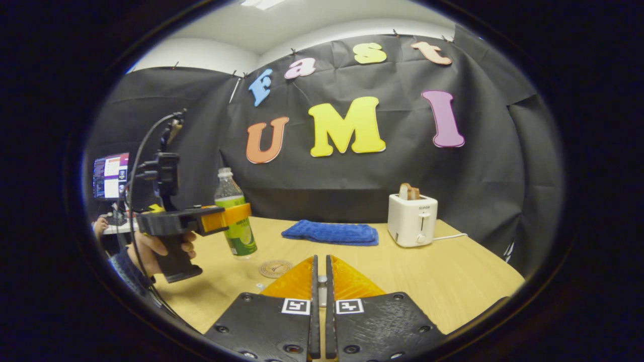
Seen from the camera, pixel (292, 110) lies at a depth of 0.809 metres.
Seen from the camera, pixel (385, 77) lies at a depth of 0.595 metres.
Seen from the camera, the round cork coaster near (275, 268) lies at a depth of 0.344 metres.
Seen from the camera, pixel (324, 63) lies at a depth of 0.733 metres.
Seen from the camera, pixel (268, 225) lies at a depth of 0.708 metres.
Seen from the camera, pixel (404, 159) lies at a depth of 0.589 metres.
